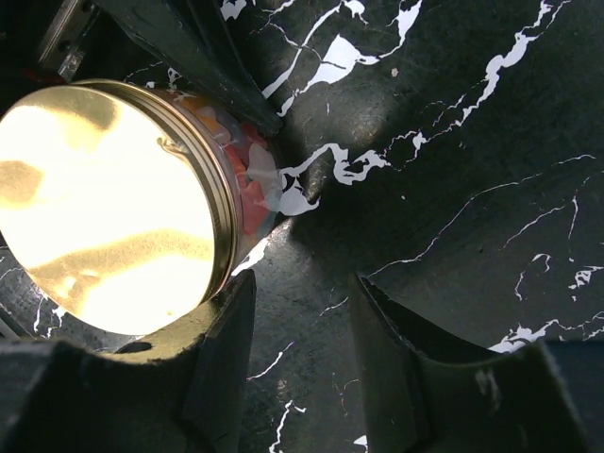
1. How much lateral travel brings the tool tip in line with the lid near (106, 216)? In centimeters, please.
5.9 centimeters left.
